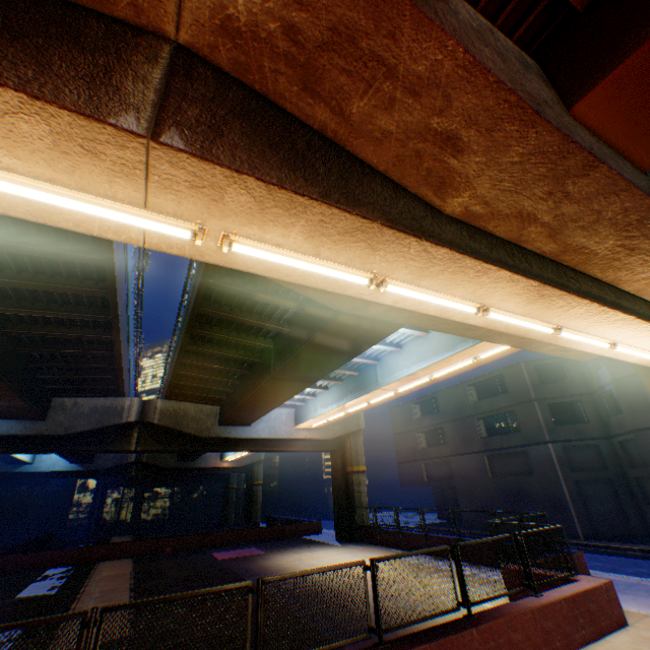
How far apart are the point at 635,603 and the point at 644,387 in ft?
21.0

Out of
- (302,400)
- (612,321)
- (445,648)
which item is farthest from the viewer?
(302,400)

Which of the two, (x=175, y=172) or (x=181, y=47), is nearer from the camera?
(x=175, y=172)

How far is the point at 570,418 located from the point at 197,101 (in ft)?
96.6

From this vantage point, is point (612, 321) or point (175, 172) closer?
point (175, 172)

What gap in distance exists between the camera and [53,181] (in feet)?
9.87

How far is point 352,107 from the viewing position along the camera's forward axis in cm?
360

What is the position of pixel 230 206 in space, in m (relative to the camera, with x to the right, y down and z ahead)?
(-0.99, -1.23, 3.39)

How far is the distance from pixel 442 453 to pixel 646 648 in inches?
972

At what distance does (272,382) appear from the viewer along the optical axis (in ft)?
45.6

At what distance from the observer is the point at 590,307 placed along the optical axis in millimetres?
5918

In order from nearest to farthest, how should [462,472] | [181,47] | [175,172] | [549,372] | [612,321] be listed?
[175,172]
[181,47]
[612,321]
[549,372]
[462,472]

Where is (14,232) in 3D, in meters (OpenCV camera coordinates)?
(-7.27, -2.18, 7.61)

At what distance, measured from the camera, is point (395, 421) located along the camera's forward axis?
123ft

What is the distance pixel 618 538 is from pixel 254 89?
1138 inches

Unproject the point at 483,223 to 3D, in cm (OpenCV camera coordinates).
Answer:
(231, -147, 472)

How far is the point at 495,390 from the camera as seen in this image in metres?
28.0

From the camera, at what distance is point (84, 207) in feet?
10.4

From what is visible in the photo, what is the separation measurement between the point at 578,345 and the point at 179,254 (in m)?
8.73

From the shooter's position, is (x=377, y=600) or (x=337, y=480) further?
(x=337, y=480)

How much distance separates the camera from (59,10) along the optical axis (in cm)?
284

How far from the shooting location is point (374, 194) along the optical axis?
3920mm

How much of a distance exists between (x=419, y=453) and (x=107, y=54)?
119 ft
